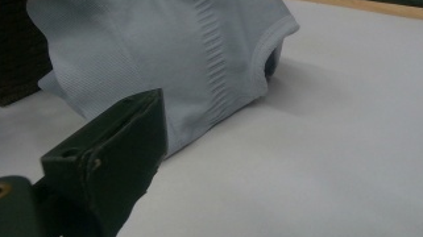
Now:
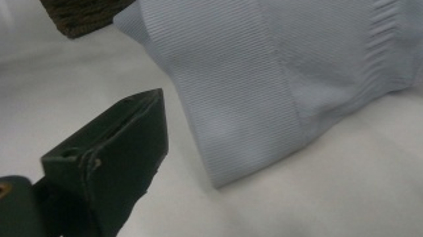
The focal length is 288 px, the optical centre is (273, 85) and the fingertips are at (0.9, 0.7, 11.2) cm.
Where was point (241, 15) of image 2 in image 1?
[123, 65]
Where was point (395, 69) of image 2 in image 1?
[236, 87]
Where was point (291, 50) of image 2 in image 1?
[159, 83]
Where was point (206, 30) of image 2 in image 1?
[100, 78]
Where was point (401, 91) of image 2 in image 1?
[254, 103]
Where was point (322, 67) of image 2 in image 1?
[181, 92]
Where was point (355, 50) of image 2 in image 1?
[200, 78]
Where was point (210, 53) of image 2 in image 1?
[105, 92]
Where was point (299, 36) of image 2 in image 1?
[162, 74]
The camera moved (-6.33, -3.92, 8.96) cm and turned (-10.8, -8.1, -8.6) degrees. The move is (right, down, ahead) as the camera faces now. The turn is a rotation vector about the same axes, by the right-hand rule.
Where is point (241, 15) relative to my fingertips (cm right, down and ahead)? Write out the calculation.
Same point in image 1: (123, 65)
Lens distortion: small
Corrected for the turn = (123, 65) rotated by (10.8, 8.1, 8.6) degrees = (175, -7)
Disparity in x = 175 - 241 = -66 px
Pixels from centre = 175 - 273 = -98 px
Depth = (focal length * move right - pixels from centre * move ahead) / disparity = (288 * (-6.33) - (-98) * 8.96) / (-66) = (-1823.04 - (-878.08)) / (-66) = -944.96 / (-66) = 14.3 cm
Right of the camera = (x - centre x) * depth / focal length = (241 - 273) * 14.3 / 288 = -1.6 cm
Down from the camera = (y - centre y) * depth / focal length = (15 - 85) * 14.3 / 288 = -3.5 cm
Offset = (right, down, depth) - fingertips = (-1.6, -3.5, 14.3) - (0.9, 0.7, 11.2) = (-2.5, -4.2, 3.1) cm
Between the fingers? no
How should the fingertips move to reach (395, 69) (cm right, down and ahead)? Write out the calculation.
Same point in image 1: (236, 87)
Lens distortion: small
Corrected for the turn = (236, 87) rotated by (10.8, 8.1, 8.6) degrees = (281, 30)
Disparity in x = 281 - 395 = -114 px
Pixels from centre = 281 - 273 = 8 px
Depth = (focal length * move right - pixels from centre * move ahead) / disparity = (288 * (-6.33) - 8 * 8.96) / (-114) = (-1823.04 - 71.68) / (-114) = -1894.72 / (-114) = 16.6 cm
Right of the camera = (x - centre x) * depth / focal length = (395 - 273) * 16.6 / 288 = 7.0 cm
Down from the camera = (y - centre y) * depth / focal length = (69 - 85) * 16.6 / 288 = -0.9 cm
Offset = (right, down, depth) - fingertips = (7.0, -0.9, 16.6) - (0.9, 0.7, 11.2) = (6.1, -1.6, 5.4) cm
Between the fingers? no
